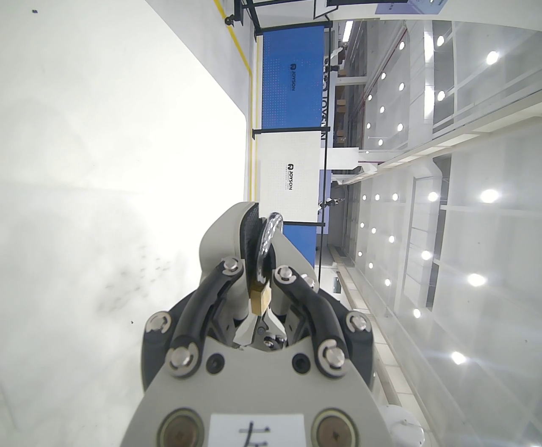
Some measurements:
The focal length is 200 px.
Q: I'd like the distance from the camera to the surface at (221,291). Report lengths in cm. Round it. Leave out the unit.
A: 8
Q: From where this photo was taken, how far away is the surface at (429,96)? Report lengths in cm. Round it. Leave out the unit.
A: 359
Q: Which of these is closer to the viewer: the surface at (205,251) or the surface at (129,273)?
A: surface at (205,251)
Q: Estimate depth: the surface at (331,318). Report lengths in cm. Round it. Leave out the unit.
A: 7
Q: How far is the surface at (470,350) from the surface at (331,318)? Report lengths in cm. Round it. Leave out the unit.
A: 471
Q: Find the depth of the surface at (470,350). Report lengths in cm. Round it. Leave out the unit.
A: 287
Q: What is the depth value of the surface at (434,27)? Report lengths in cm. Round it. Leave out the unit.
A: 330
